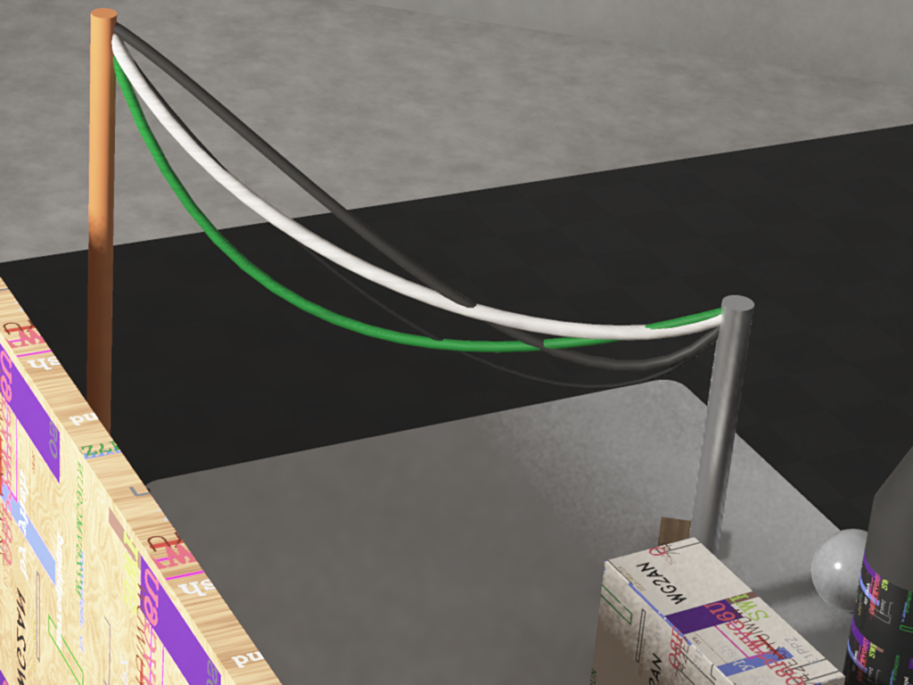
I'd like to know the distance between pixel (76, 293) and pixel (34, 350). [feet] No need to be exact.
2 ft
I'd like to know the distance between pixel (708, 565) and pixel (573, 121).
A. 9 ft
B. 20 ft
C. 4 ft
A
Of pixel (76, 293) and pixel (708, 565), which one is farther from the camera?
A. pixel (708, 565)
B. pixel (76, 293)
B
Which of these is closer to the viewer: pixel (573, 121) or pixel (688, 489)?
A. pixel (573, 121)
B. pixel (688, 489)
B
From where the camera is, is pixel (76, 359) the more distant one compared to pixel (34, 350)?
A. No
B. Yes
B
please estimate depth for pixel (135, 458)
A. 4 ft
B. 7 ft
B
